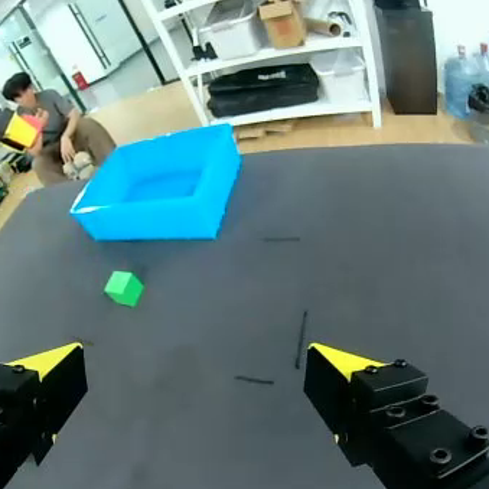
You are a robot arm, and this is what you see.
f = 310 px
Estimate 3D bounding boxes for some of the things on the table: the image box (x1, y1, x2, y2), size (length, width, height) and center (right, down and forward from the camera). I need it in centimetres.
- green cube: [104, 271, 144, 307], [3.4, 3.4, 2.7], [-14.4, 5.7, 35.0] cm

